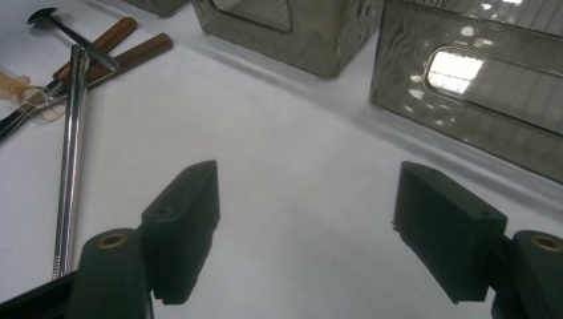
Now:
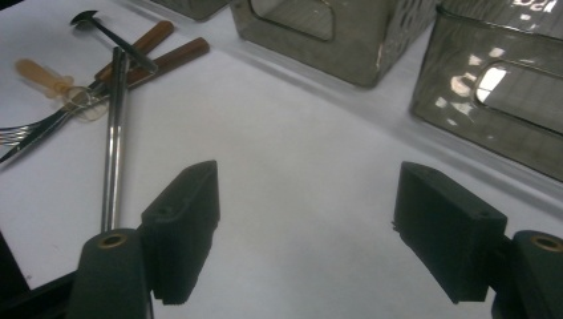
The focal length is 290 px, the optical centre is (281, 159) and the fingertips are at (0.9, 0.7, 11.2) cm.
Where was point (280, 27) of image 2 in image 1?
[242, 20]
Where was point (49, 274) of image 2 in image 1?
[4, 280]
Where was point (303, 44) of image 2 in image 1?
[264, 37]
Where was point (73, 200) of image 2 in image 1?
[28, 203]
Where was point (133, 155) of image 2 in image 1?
[91, 156]
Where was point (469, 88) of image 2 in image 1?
[420, 73]
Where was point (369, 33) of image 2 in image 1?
[325, 24]
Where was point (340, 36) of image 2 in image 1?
[298, 27]
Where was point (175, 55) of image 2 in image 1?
[138, 51]
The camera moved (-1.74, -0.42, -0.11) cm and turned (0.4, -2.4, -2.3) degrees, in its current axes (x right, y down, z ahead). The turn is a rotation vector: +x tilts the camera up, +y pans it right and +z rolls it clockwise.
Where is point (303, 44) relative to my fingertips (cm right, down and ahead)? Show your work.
In image 1: (264, 37)
Lens distortion: small
Corrected for the turn = (264, 37) rotated by (-0.4, 2.4, 2.3) degrees = (281, 39)
Disparity in x = 281 − 303 = -22 px
Pixels from centre = 281 − 281 = 0 px
Depth = (focal length × move right − pixels from centre × move ahead) ÷ disparity = (290 × (-1.74) − 0 × (-0.11)) ÷ (-22) = (-504.6 − 0) ÷ (-22) = -504.6 ÷ (-22) = 22.9 cm
Right of the camera = (x − centre x) × depth ÷ focal length = (303 − 281) × 22.9 ÷ 290 = 1.7 cm
Down from the camera = (y − centre y) × depth ÷ focal length = (44 − 159) × 22.9 ÷ 290 = -9.1 cm
From the fingertips = (right, down, depth) − fingertips = (1.7, -9.1, 22.9) − (0.9, 0.7, 11.2) = (0.8, -9.8, 11.7) cm
Would the fingertips close on that exact spot? no
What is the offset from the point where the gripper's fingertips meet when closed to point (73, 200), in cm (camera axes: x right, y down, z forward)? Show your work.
In image 1: (28, 203)
Lens distortion: small
Corrected for the turn = (28, 203) rotated by (-0.4, 2.4, 2.3) degrees = (47, 194)
Disparity in x = 47 − 73 = -26 px
Pixels from centre = 47 − 281 = -234 px
Depth = (focal length × move right − pixels from centre × move ahead) ÷ disparity = (290 × (-1.74) − (-234) × (-0.11)) ÷ (-26) = (-504.6 − 25.74) ÷ (-26) = -530.34 ÷ (-26) = 20.4 cm
Right of the camera ≈ -14.8 cm
Down from the camera ≈ 2.9 cm
From the fingertips = (right, down, depth) − fingertips = (-14.8, 2.9, 20.4) − (0.9, 0.7, 11.2) = (-15.7, 2.2, 9.2) cm
Would the fingertips close on that exact spot? no
